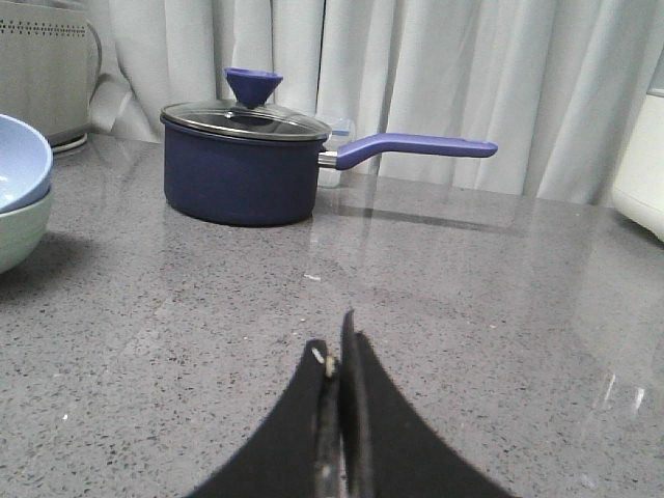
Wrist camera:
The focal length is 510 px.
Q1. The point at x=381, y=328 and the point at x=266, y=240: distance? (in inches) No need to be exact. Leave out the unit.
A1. 6

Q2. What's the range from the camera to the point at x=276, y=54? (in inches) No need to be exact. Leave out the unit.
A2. 28

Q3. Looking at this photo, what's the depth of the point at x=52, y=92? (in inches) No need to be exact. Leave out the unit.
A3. 23

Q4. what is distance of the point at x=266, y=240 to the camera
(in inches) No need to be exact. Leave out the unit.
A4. 18

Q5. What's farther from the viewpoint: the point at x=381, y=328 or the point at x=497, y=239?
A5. point at x=497, y=239

